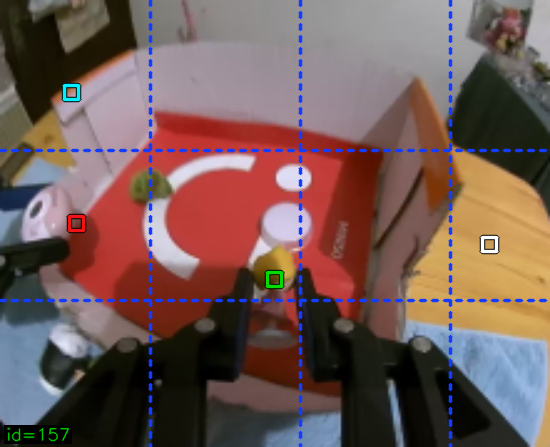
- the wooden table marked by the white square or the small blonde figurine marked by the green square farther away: the wooden table
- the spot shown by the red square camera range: 0.196 meters
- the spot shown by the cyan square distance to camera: 0.145 meters
